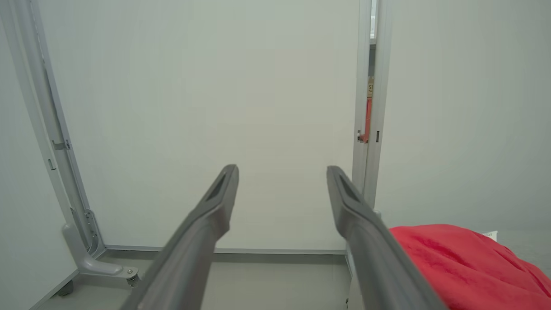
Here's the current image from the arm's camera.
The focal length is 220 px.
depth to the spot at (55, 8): 62.5 centimetres.
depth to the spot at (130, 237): 83.2 centimetres.
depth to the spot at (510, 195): 65.9 centimetres.
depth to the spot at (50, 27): 64.1 centimetres.
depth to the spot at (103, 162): 75.6 centimetres.
